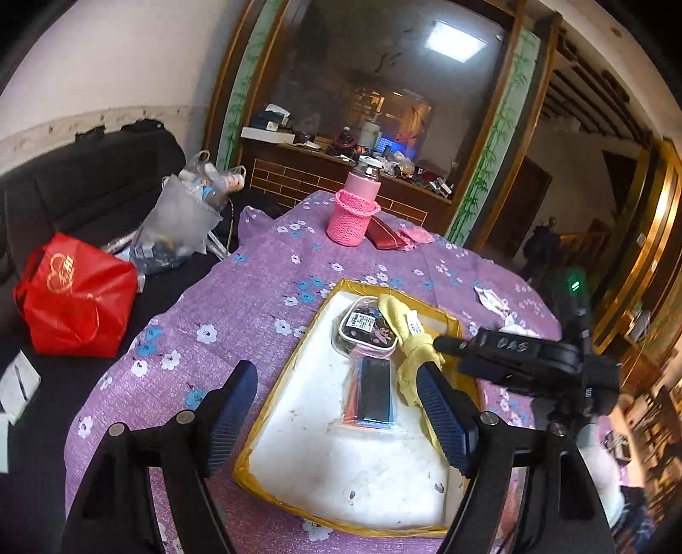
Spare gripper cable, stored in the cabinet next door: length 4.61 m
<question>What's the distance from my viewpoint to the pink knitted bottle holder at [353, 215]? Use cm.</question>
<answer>The pink knitted bottle holder at [353, 215] sits 48.8 cm from the camera.</answer>
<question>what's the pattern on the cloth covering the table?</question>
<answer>white and blue flowers</answer>
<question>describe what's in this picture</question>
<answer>A black gripper is over a table with a purple cloth, where a white tray with a yellow rim holds a few items, with a pink bottle behind it and a red bag on a black sofa to the left.</answer>
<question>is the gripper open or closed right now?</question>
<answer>open</answer>
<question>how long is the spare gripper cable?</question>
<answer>4.61 m</answer>
